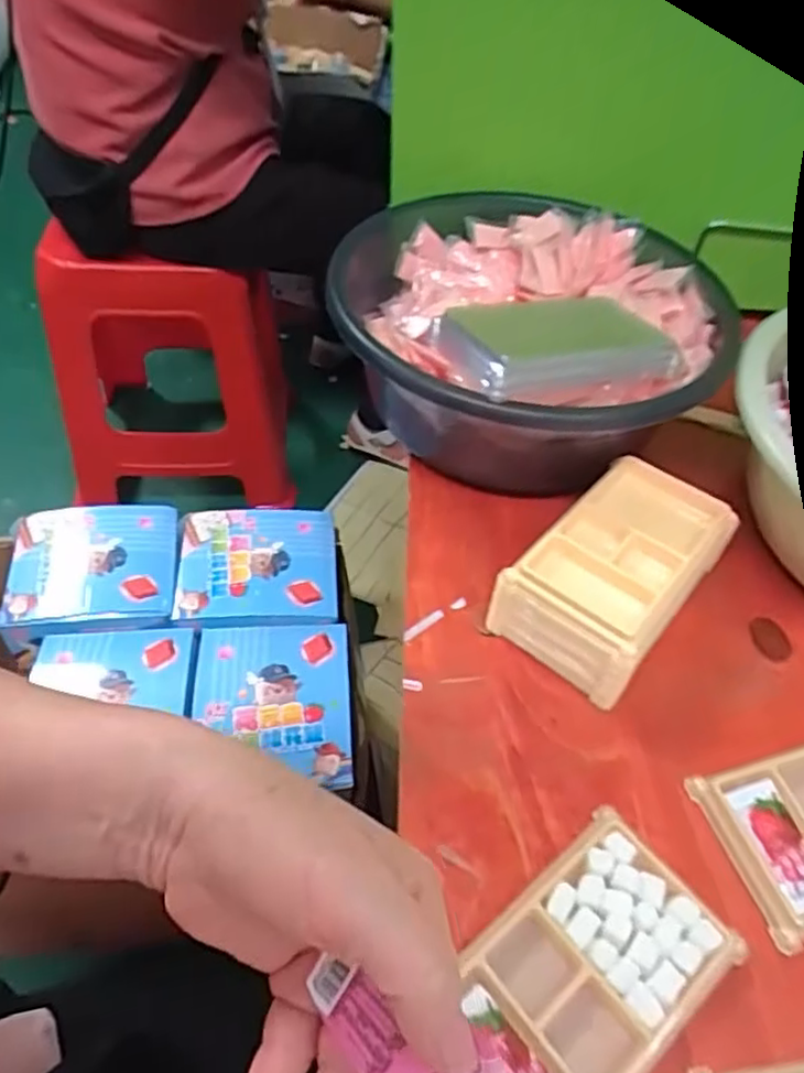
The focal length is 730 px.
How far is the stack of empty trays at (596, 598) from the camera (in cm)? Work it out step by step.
Edges: (674, 477), (540, 664)
Actual size ≈ 13.3 cm
Size in pixels = √((674 − 540)² + (664 − 477)²) = 230 px
Depth = focal length × actual size / size in pixels = 730 × 13.3 / 230 = 42.2 cm
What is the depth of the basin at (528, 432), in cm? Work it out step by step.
Edges: (331, 316), (742, 319)
Actual size ≈ 29.0 cm
Size in pixels = √((742 − 331)² + (319 − 316)²) = 411 px
Depth = focal length × actual size / size in pixels = 730 × 29.0 / 411 = 51.5 cm
